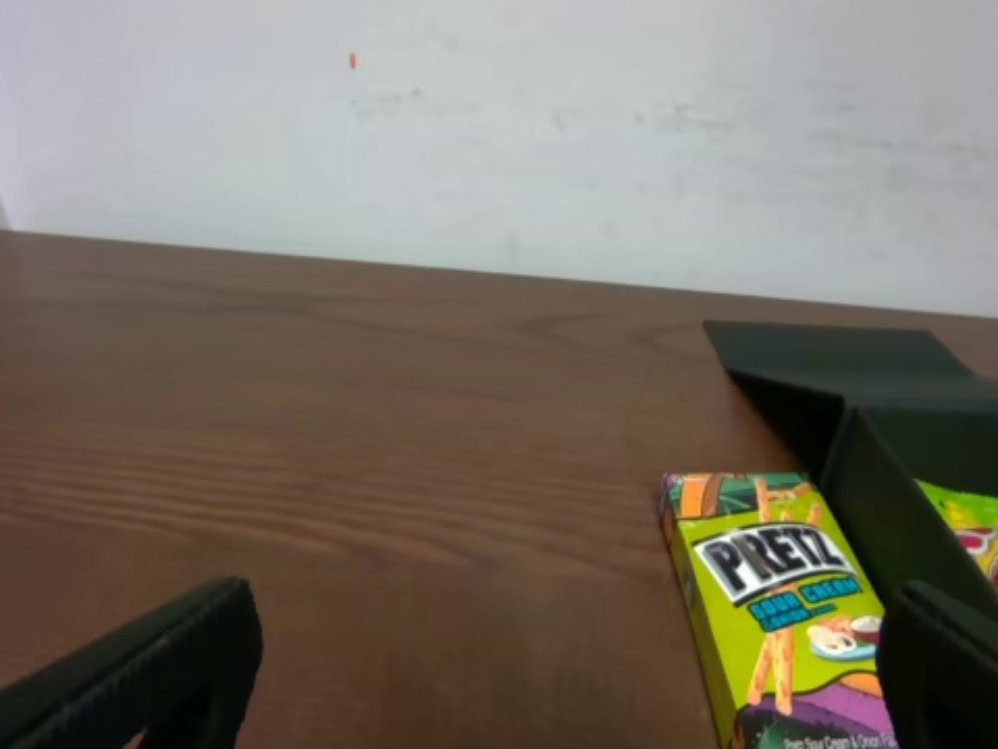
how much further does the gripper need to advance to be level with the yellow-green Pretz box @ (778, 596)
about 13.8 cm

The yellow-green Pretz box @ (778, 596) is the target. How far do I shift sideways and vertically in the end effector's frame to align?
right: 8.8 cm / down: 13.0 cm

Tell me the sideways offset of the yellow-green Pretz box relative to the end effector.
right: 8.8 cm

